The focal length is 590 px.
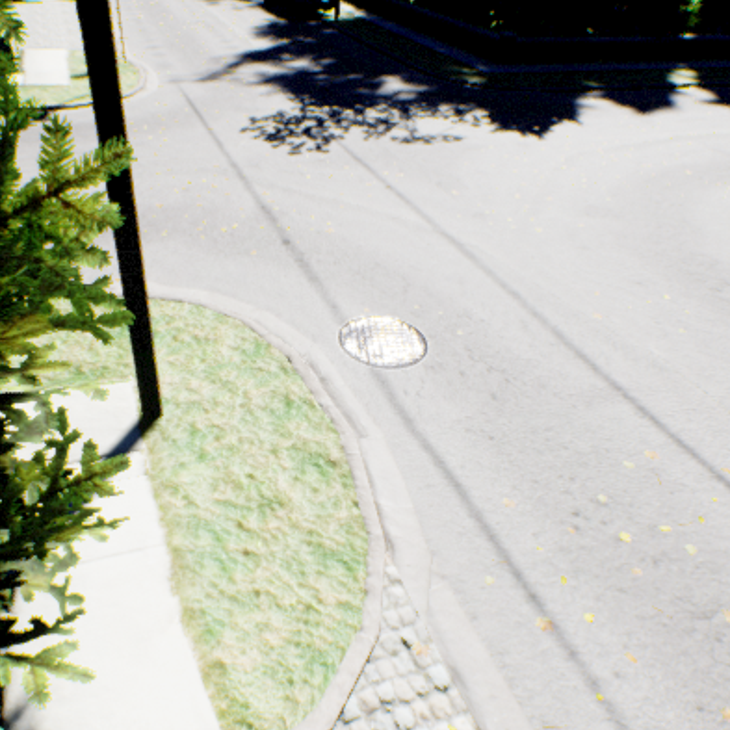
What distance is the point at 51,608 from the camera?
417cm

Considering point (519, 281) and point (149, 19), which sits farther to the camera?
point (149, 19)

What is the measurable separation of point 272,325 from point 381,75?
1490cm

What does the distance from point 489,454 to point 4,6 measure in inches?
210

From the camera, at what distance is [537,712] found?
13.9 ft

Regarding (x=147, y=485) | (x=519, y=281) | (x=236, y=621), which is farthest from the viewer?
(x=519, y=281)

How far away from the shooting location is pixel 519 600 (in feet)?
16.2

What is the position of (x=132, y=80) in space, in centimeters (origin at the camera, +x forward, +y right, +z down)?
(1631, -648, -786)

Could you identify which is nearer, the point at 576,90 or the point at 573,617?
the point at 573,617

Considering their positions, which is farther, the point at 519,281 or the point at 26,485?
the point at 519,281

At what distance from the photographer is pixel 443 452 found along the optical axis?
6.22 m

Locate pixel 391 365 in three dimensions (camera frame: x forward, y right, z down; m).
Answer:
(7.34, 0.29, 0.01)

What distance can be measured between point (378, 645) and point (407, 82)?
59.6 ft

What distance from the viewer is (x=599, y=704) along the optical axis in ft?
14.2

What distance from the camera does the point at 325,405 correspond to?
6434 mm

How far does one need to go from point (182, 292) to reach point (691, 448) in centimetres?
643

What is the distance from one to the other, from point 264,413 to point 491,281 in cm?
460

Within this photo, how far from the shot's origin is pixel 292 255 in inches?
366

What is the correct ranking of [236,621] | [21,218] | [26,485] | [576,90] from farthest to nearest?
[576,90] > [236,621] > [26,485] > [21,218]

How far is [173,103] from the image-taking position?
15249 mm

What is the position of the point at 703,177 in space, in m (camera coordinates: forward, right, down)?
(14.17, 7.25, -4.04)

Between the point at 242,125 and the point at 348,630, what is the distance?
504 inches

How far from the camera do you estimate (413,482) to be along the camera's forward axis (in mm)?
5824
